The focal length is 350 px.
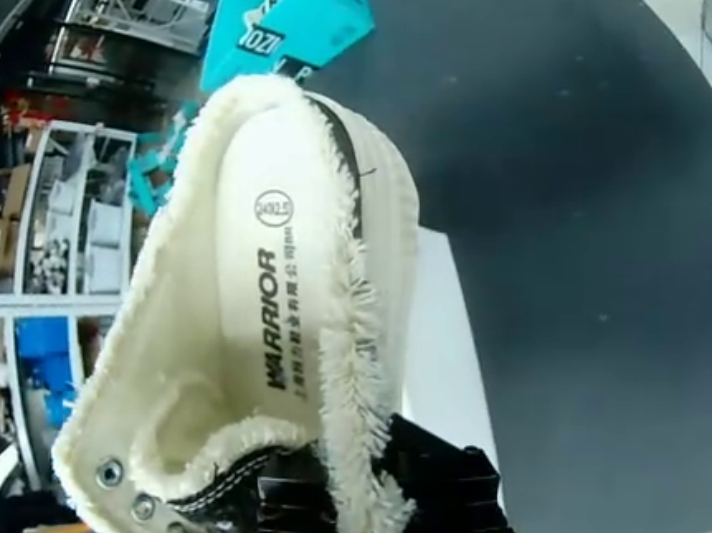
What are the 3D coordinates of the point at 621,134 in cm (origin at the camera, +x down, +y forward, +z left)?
(-13.9, 25.4, -25.9)

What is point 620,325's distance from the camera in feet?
0.82

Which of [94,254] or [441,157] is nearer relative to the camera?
[441,157]

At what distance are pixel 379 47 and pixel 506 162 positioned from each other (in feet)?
0.98

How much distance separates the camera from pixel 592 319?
0.27m

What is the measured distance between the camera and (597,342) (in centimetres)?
26.4

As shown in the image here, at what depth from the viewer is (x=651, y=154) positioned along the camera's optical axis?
0.768ft

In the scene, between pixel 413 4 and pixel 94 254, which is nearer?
pixel 413 4

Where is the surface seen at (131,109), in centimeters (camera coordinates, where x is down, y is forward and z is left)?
(-142.9, 240.5, 200.0)

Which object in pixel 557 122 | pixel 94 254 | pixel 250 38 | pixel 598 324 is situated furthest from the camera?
pixel 94 254

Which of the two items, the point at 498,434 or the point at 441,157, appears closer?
the point at 498,434

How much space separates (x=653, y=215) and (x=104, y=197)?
252.4 cm

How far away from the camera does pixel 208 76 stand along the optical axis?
0.52 metres

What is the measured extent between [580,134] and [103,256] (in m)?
2.23

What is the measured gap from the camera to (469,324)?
35.2cm

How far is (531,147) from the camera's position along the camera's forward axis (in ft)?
1.05

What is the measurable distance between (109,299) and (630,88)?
7.399ft

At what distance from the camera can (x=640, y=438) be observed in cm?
21.7

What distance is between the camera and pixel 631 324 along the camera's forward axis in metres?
0.24

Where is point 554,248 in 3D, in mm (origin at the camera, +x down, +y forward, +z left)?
(-21, 301, -191)

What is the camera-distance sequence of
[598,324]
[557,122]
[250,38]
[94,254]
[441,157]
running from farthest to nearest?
[94,254] > [250,38] > [441,157] > [557,122] > [598,324]

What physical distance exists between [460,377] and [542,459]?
134 millimetres

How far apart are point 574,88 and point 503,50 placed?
10.6 cm
